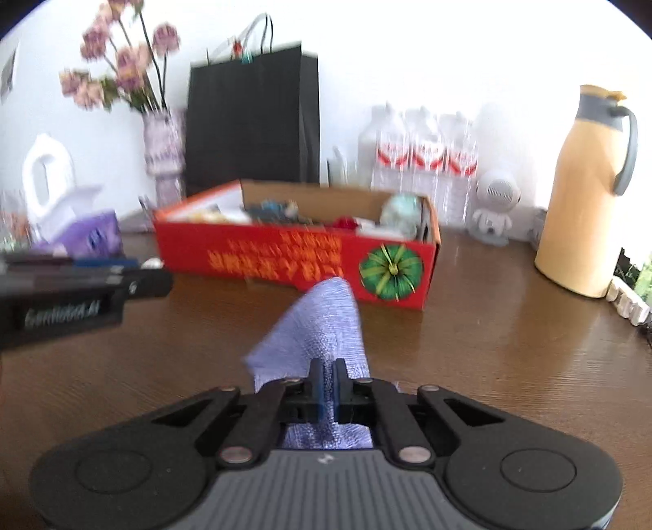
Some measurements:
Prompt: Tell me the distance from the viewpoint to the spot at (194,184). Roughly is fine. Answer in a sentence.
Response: The camera's distance to the spot at (194,184) comes out to 53 centimeters.

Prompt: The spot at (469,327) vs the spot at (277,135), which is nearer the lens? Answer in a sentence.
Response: In this photo, of the spot at (469,327) and the spot at (277,135), the one closer to the camera is the spot at (469,327).

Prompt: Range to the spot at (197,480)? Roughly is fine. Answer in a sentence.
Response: Looking through the camera, the spot at (197,480) is about 5 centimeters away.

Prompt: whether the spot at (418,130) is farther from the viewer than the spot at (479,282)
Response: Yes.

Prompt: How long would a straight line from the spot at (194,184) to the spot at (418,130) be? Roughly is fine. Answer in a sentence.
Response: In the real scene, the spot at (194,184) and the spot at (418,130) are separated by 43 centimeters, point to point.

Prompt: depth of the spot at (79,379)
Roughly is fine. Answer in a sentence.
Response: The depth of the spot at (79,379) is 18 centimeters.

